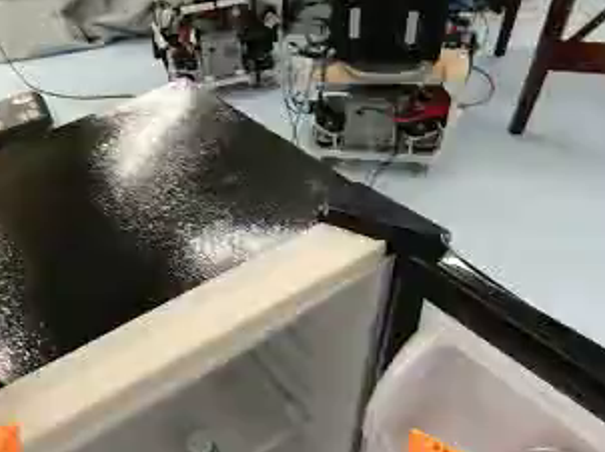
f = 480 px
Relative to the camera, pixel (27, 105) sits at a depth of 235.7 centimeters.
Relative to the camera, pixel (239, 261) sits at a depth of 37.3 centimeters.
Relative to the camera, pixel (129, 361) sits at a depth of 29.7 centimeters.
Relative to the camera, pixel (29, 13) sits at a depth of 351.6 centimeters.
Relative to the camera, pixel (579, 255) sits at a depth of 156.9 centimeters.
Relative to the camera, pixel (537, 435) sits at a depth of 33.5 centimeters.
